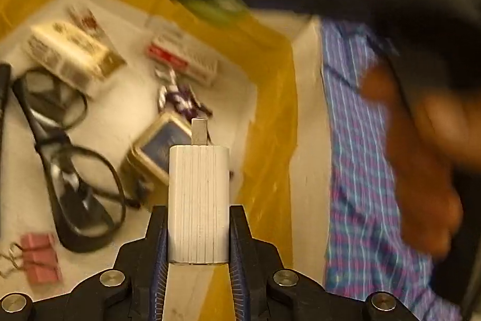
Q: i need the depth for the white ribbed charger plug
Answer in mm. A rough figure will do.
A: 108
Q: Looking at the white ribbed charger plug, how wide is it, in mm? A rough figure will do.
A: 21
